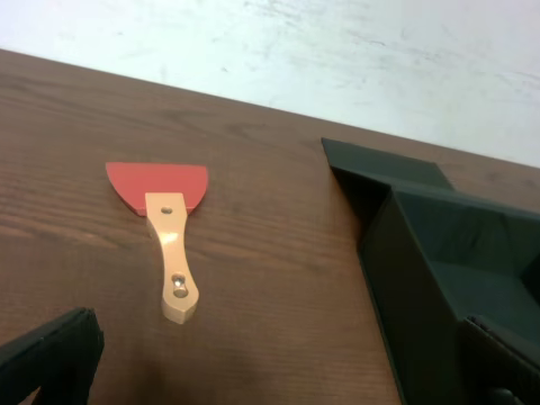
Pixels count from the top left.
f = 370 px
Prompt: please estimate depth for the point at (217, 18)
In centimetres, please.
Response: It's about 50.2 centimetres away.

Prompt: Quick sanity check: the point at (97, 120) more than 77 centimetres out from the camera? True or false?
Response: False.

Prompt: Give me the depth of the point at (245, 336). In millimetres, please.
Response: It's 263 millimetres away.

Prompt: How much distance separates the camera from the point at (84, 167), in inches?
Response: It's roughly 14.5 inches from the lens.

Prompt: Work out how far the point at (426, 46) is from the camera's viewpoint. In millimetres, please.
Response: I'd estimate 537 millimetres.

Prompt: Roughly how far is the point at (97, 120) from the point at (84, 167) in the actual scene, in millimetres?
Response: That's roughly 97 millimetres.

